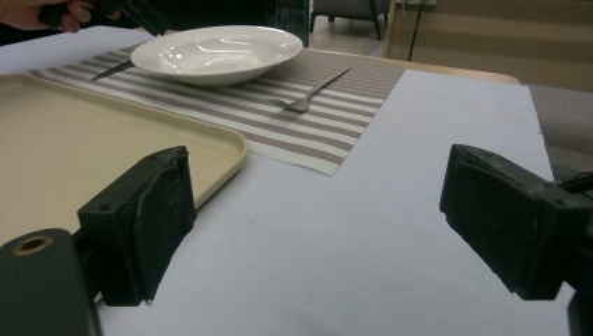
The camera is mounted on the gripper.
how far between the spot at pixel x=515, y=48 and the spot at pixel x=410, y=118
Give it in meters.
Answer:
1.347 m
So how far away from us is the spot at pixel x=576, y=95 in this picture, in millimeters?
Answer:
2058 mm
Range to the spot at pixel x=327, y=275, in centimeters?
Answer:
16.4 cm
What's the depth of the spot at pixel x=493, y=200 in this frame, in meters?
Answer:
0.077 m
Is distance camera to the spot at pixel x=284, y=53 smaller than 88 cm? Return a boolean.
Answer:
True
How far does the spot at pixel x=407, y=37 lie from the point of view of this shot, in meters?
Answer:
1.427 m
